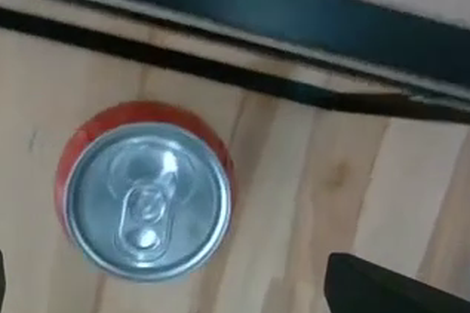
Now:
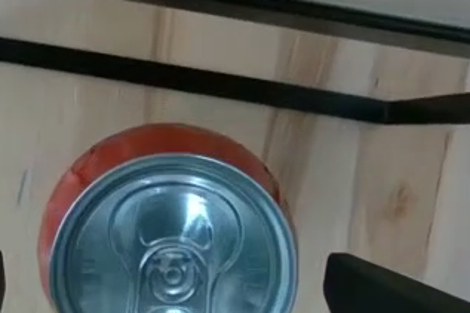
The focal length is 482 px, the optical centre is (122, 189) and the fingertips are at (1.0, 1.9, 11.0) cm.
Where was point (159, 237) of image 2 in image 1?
[140, 178]
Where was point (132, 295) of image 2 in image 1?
[119, 217]
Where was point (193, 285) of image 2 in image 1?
[161, 213]
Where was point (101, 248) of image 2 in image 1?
[99, 185]
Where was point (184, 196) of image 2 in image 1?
[161, 152]
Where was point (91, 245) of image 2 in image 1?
[93, 182]
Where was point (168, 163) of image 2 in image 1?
[152, 130]
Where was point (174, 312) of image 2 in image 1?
[146, 231]
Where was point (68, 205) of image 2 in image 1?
[80, 153]
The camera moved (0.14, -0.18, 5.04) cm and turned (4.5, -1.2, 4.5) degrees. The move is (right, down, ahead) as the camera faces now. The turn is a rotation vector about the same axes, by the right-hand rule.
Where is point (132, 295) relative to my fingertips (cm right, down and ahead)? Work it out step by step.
Same point in image 1: (119, 217)
Lens distortion: small
Corrected for the turn = (119, 217) rotated by (-4.5, 1.2, -4.5) degrees = (133, 255)
Parallax in y = 255 − 295 = -40 px
Pixels from centre = 255 − 189 = 66 px
Depth = (focal length × move down − pixels from centre × move ahead) / parallax = (482 × (-0.18) − 66 × 5.04) / (-40) = (-86.76 − 332.64) / (-40) = -419.4 / (-40) = 10.5 cm
Right of the camera = (x − centre x) × depth / focal length = (132 − 122) × 10.5 / 482 = 0.2 cm
Down from the camera = (y − centre y) × depth / focal length = (295 − 189) × 10.5 / 482 = 2.3 cm
Offset = (right, down, depth) − fingertips = (0.2, 2.3, 10.5) − (1.0, 1.9, 11.0) = (-0.8, 0.4, -0.5) cm
Between the fingers? yes
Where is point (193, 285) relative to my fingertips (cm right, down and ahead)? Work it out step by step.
Same point in image 1: (161, 213)
Lens distortion: small
Corrected for the turn = (161, 213) rotated by (-4.5, 1.2, -4.5) degrees = (175, 248)
Parallax in y = 248 − 285 = -37 px
Pixels from centre = 248 − 189 = 59 px
Depth = (focal length × move down − pixels from centre × move ahead) / parallax = (482 × (-0.18) − 59 × 5.04) / (-37) = (-86.76 − 297.36) / (-37) = -384.12 / (-37) = 10.4 cm
Right of the camera = (x − centre x) × depth / focal length = (193 − 122) × 10.4 / 482 = 1.5 cm
Down from the camera = (y − centre y) × depth / focal length = (285 − 189) × 10.4 / 482 = 2.1 cm
Offset = (right, down, depth) − fingertips = (1.5, 2.1, 10.4) − (1.0, 1.9, 11.0) = (0.5, 0.2, -0.6) cm
Between the fingers? yes
